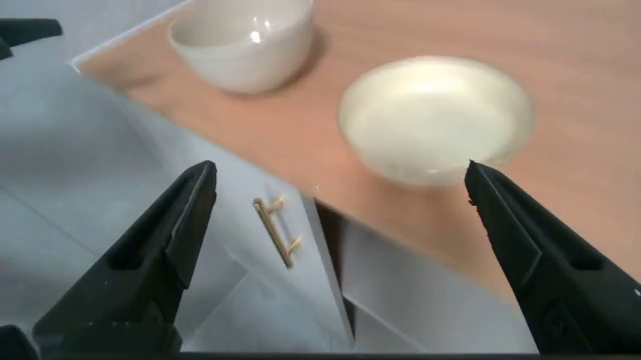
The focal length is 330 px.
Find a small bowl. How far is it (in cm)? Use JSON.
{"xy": [437, 111], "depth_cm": 29.2}
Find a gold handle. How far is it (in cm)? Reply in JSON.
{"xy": [265, 210], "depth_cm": 34.3}
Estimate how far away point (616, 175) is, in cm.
22.7
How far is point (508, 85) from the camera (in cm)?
26.8
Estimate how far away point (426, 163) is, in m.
0.253
